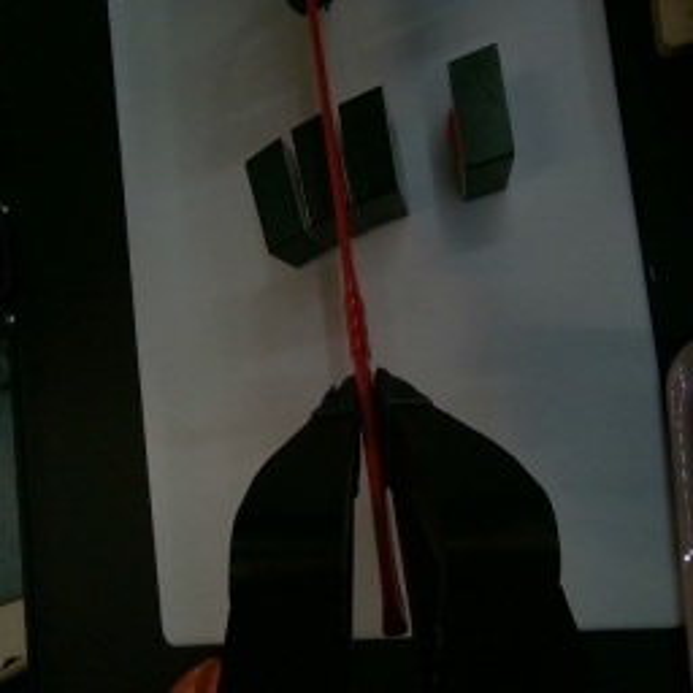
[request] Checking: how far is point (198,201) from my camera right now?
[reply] About 24.9 cm
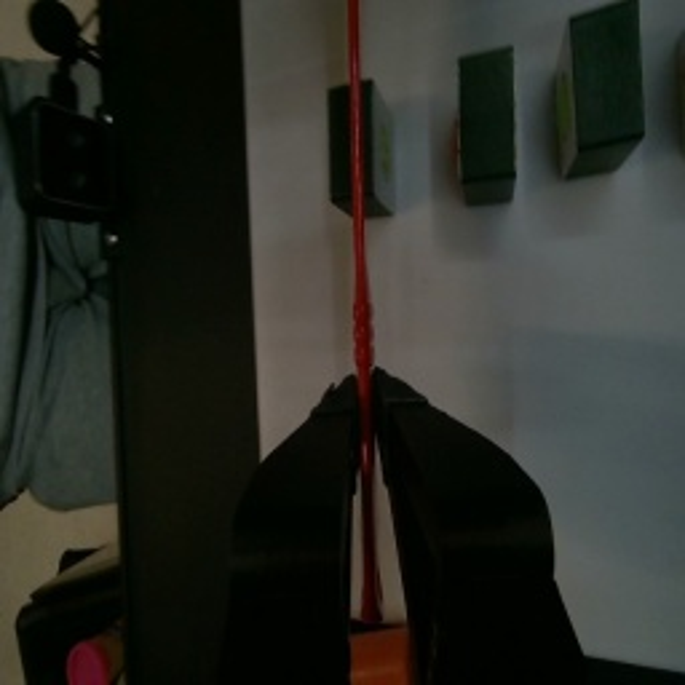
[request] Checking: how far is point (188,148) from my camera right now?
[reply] About 24.9 cm
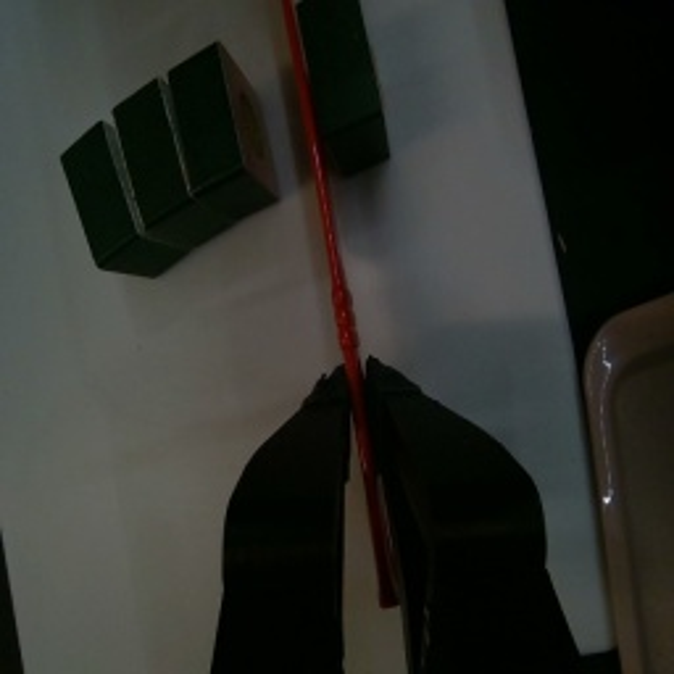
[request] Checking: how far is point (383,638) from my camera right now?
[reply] About 16.5 cm
